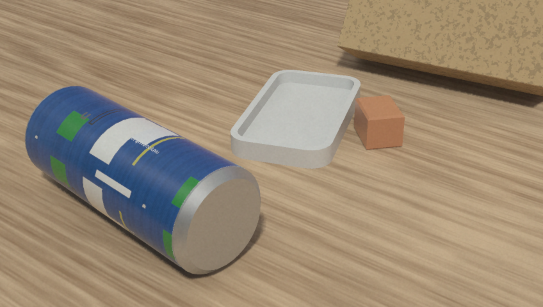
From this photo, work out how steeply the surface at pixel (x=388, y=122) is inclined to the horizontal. 90 deg.
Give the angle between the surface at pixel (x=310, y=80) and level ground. 90 deg.
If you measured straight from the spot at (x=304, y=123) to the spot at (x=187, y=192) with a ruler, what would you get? 0.158 meters.
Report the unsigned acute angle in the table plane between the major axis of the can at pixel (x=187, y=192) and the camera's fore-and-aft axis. 45 deg.
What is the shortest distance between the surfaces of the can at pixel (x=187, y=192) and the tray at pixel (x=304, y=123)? 0.049 meters.
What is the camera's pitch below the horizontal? 31 deg.
